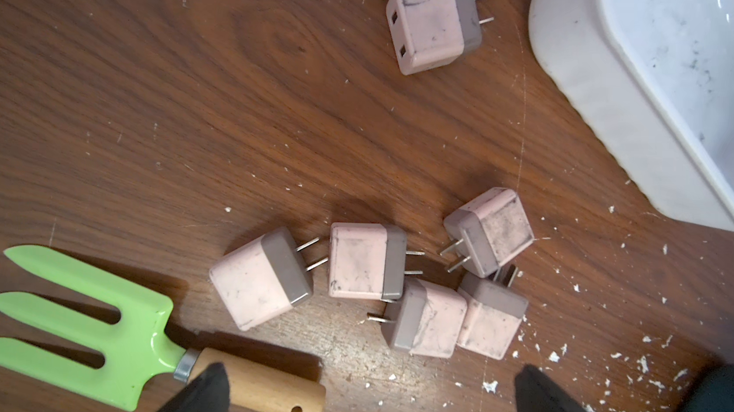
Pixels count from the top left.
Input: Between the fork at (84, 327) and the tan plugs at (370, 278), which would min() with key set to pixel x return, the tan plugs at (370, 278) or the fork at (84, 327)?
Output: the fork
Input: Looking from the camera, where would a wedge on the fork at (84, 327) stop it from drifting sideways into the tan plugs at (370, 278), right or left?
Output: right
